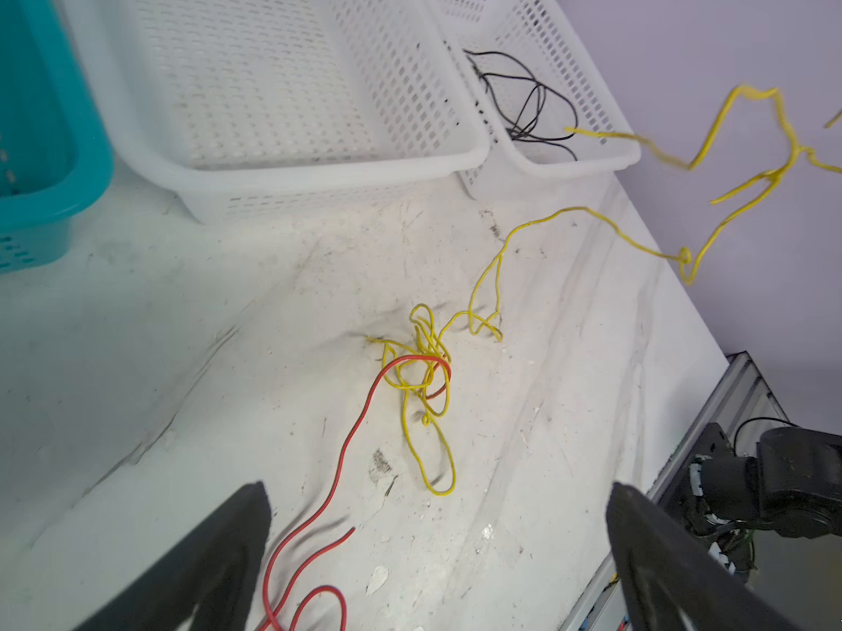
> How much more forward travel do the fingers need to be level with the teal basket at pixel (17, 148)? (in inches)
7.9
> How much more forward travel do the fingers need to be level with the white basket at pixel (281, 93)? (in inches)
13.6
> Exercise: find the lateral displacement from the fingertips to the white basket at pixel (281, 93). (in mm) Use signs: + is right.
-151
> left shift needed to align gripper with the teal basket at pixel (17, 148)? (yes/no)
yes
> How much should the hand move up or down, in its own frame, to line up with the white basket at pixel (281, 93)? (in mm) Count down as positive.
-91
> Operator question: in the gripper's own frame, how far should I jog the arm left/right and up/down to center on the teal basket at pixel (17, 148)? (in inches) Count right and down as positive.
[-10.8, -2.4]
